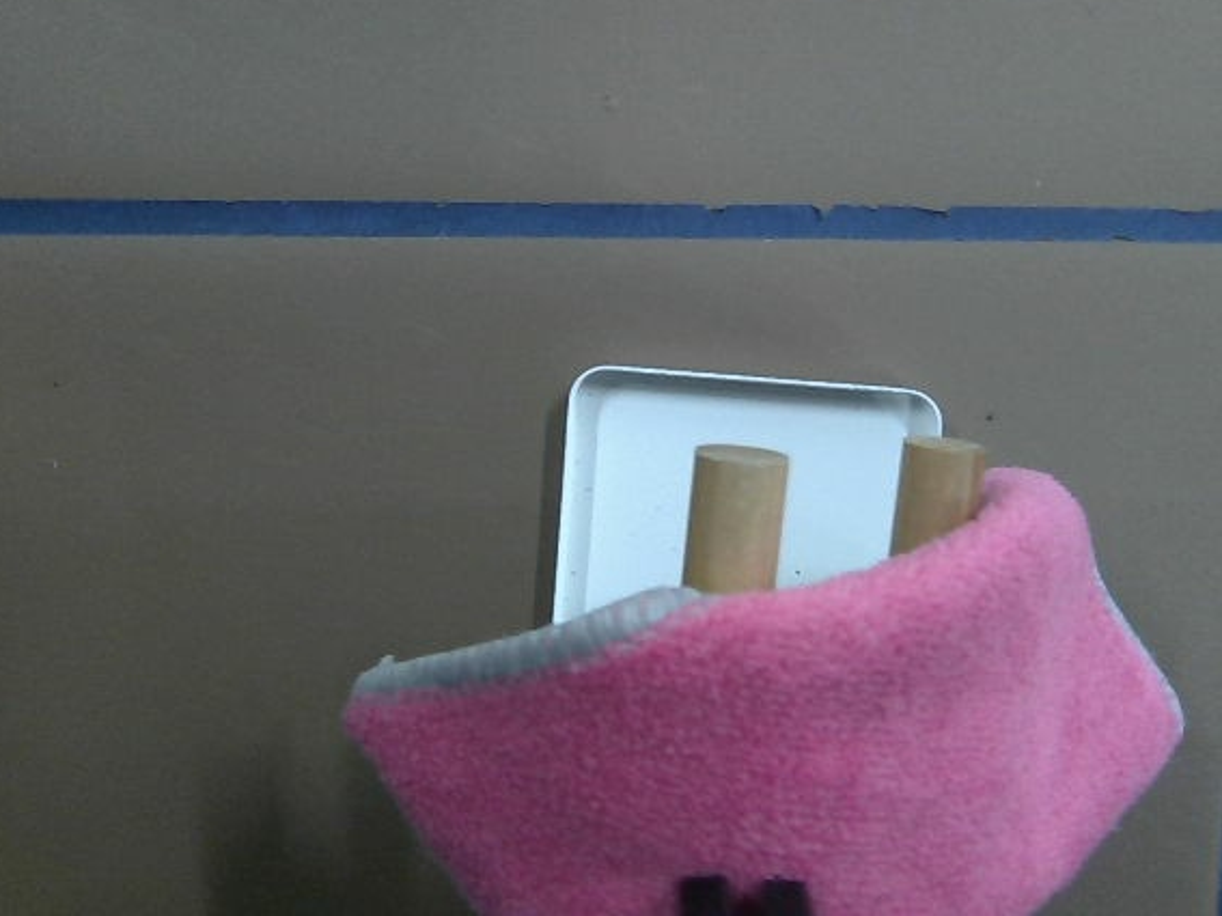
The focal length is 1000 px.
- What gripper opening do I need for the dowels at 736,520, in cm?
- That'd be about 1.5cm.
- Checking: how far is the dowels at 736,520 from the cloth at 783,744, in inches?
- Around 1.4in, point to point.
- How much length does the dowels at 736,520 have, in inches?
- That's around 0.9in.
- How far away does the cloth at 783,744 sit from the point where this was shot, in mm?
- Somewhere near 154mm.
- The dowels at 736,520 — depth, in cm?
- It's 15.2cm away.
